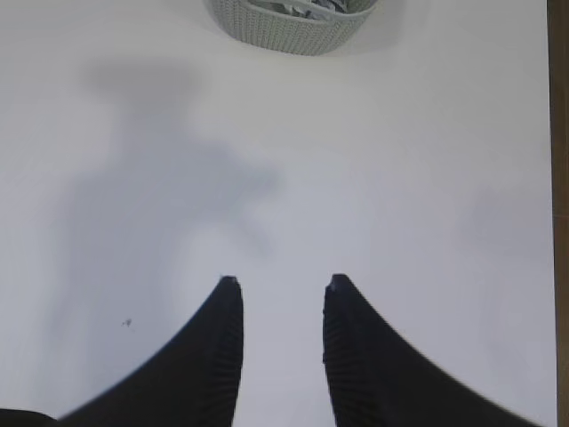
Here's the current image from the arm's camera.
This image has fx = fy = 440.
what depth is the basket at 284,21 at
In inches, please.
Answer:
14.1 inches
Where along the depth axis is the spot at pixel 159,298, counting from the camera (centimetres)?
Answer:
36.6 centimetres
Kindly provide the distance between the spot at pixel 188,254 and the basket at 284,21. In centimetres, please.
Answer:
21.1 centimetres
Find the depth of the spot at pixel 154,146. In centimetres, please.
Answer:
39.1 centimetres
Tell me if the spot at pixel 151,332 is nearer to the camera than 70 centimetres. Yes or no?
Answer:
yes
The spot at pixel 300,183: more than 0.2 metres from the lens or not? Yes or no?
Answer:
yes
